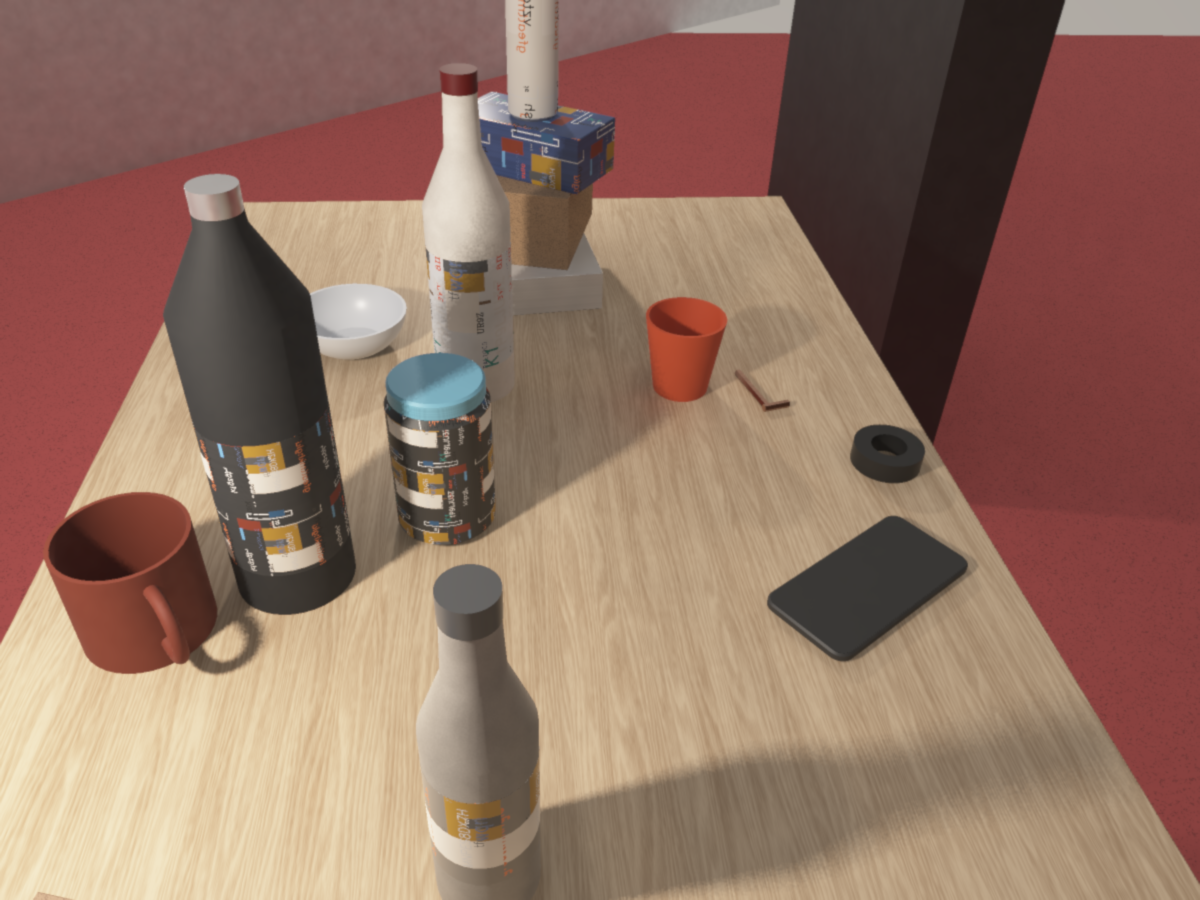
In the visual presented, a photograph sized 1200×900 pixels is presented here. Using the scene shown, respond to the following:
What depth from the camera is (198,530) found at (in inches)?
30.83

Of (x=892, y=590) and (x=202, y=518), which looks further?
(x=202, y=518)

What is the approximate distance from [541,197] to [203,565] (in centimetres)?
52.6

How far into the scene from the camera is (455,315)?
87.7 centimetres

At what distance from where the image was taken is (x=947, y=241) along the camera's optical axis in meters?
1.71

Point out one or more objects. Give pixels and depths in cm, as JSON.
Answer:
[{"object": "jar", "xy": [441, 447], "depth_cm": 71.2}, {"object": "hex key", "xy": [758, 396], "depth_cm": 94.8}]

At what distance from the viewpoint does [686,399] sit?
3.105 ft

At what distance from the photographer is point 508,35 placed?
0.98 m

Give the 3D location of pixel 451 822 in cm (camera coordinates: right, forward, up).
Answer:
(-7.4, 48.3, -18.5)

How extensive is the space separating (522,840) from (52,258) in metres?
2.84

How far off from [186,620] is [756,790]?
0.40 metres

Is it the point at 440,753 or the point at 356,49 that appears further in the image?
the point at 356,49

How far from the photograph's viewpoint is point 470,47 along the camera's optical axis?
160.63 inches

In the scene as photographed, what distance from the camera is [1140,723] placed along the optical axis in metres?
1.60

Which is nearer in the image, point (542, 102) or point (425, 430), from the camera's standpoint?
point (425, 430)

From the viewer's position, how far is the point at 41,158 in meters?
3.09

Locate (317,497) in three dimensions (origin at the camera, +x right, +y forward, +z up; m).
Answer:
(-0.194, 0.669, -0.033)

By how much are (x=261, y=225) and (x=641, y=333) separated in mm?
532
